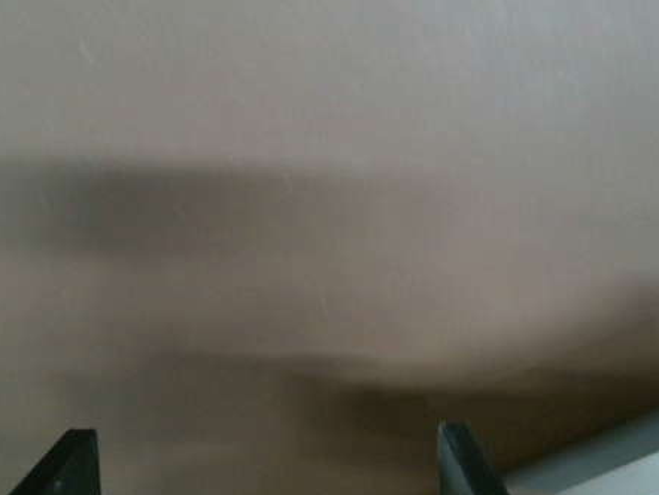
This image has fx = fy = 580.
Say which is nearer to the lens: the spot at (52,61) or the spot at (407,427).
The spot at (52,61)
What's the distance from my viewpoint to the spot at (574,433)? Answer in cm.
Roughly 22.5 centimetres
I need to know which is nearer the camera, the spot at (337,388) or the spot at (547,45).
The spot at (547,45)
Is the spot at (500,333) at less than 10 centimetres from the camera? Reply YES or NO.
NO
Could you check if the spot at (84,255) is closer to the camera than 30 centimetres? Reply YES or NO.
YES
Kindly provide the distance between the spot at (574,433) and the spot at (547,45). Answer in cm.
Roughly 14.3 centimetres
